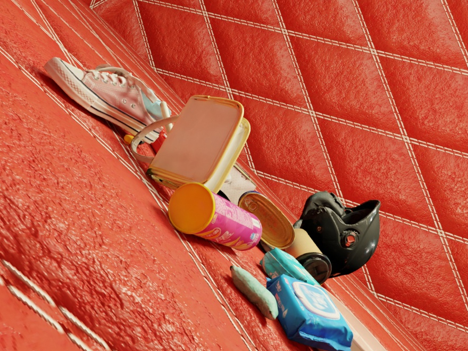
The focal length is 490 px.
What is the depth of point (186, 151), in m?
1.007
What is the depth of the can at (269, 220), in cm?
106.2
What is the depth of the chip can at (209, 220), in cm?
75.8
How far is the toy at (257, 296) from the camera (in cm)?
68.3
